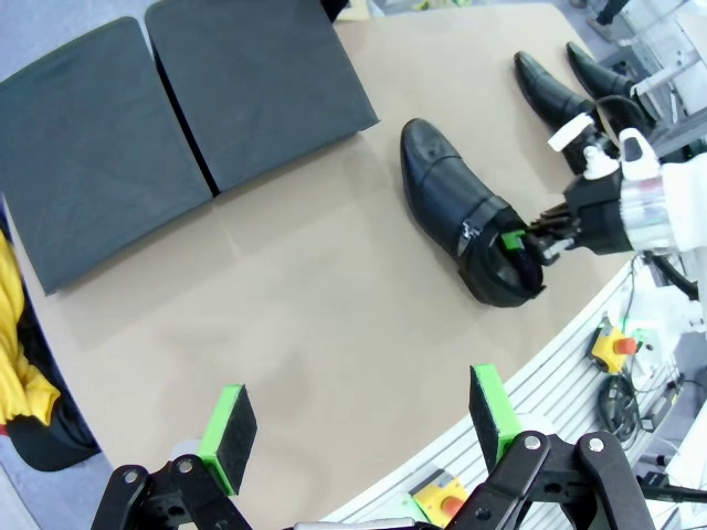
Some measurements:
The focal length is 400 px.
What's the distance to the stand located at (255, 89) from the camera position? ~16.2 inches.
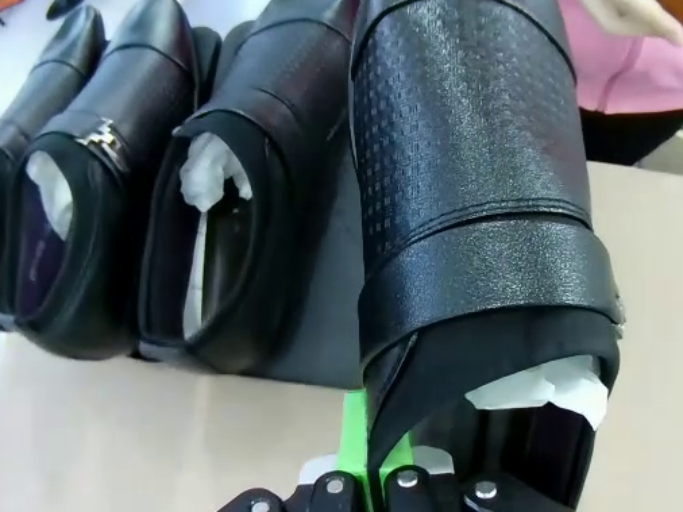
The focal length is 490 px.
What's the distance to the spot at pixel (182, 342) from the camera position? ~8.5 inches.
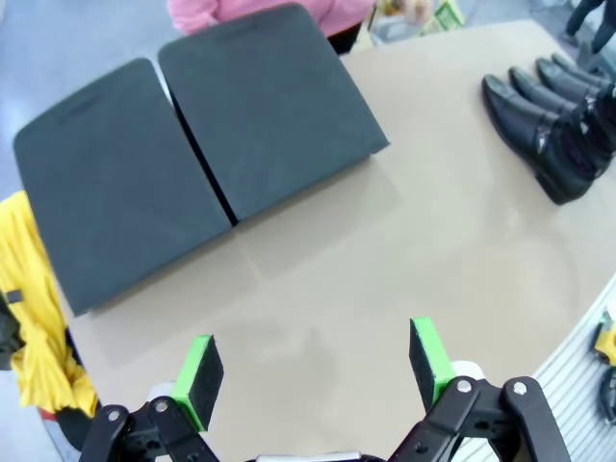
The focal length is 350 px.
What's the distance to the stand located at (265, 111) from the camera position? ~15.6 inches.
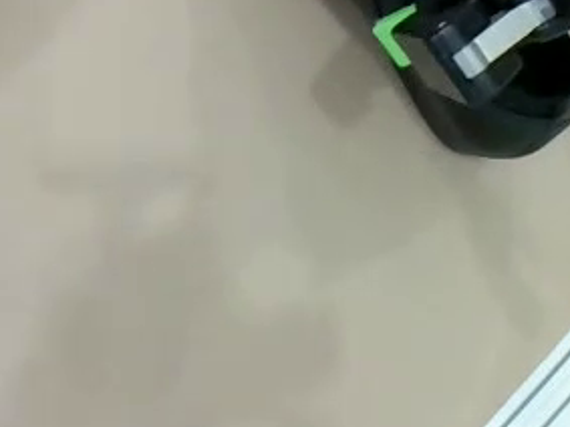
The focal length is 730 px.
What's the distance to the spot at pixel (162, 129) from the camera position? ~14.5 inches.
